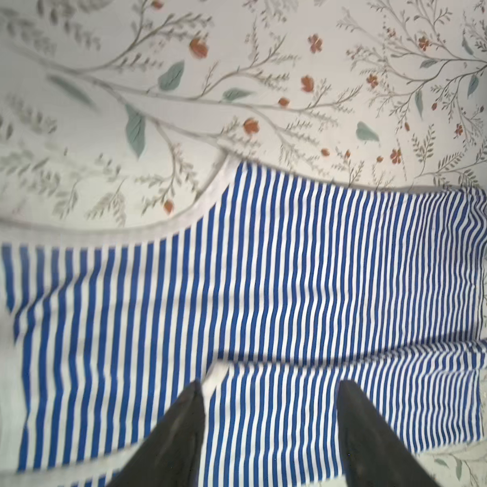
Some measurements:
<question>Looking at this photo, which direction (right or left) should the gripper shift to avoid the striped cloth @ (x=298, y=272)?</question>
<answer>Left</answer>
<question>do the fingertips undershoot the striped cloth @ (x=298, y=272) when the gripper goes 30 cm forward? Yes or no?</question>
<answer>No</answer>
